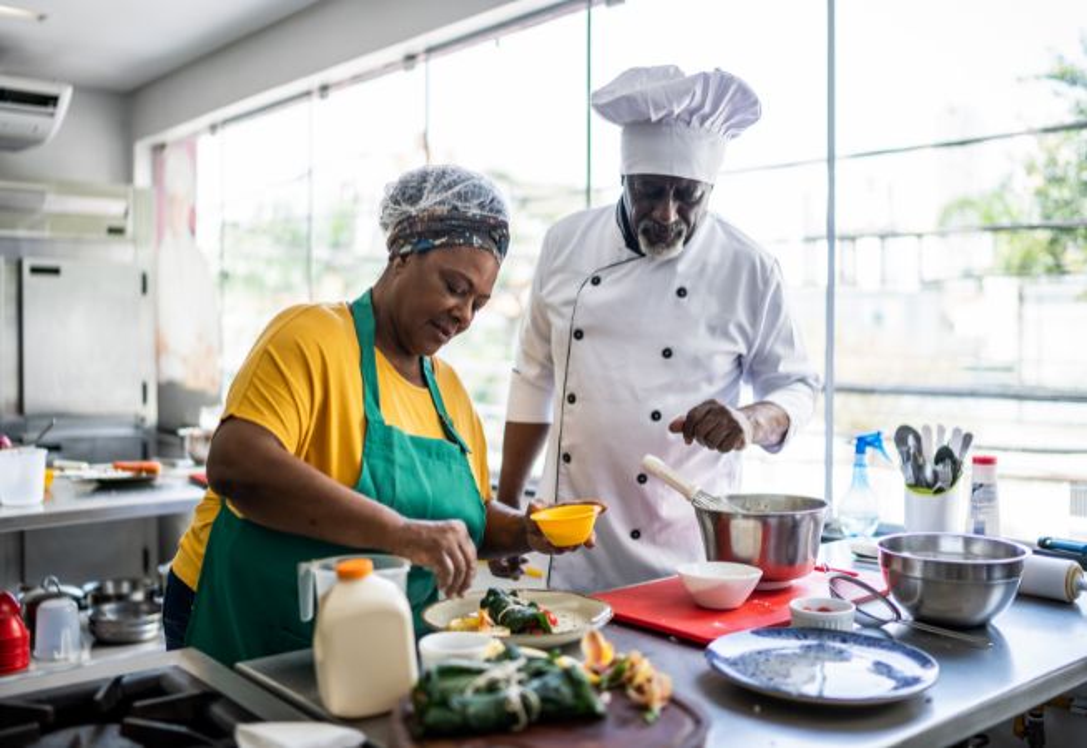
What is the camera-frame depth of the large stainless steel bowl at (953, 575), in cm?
159.3
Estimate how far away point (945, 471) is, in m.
2.205
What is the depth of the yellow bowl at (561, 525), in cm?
169.9
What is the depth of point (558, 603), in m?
1.530
